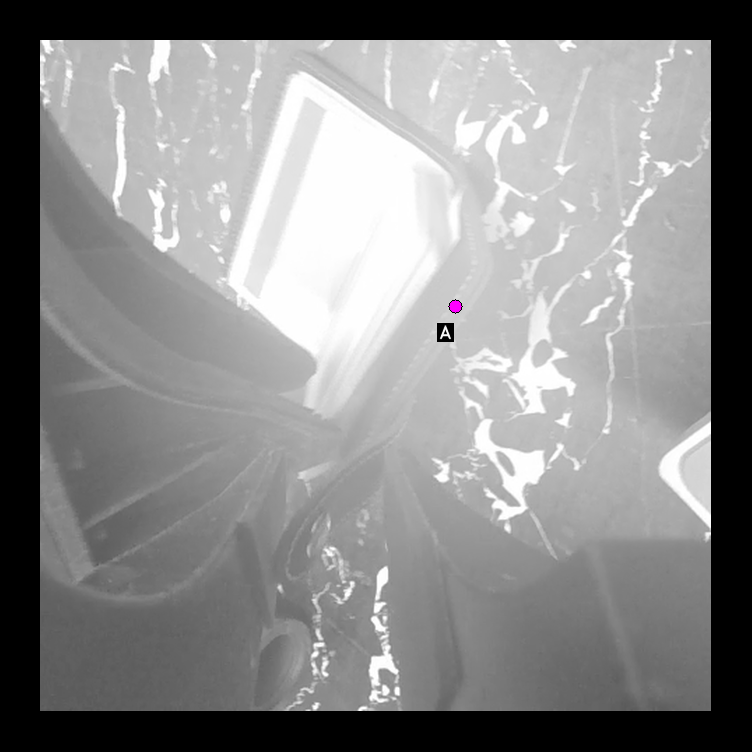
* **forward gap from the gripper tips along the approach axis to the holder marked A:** 5 cm
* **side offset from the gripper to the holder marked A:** right 3 cm
